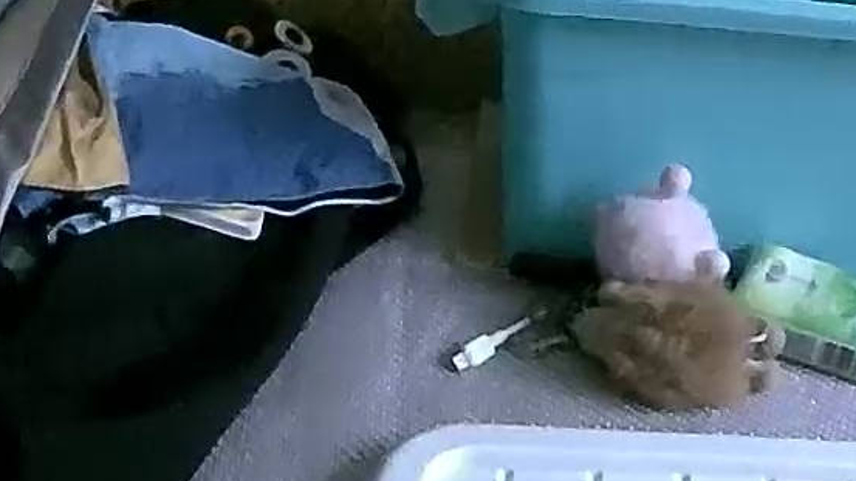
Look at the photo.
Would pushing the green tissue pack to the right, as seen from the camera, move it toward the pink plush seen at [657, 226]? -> no
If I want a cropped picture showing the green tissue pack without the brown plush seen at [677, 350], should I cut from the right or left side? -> left
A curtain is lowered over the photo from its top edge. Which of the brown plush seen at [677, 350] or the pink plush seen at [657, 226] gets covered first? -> the pink plush
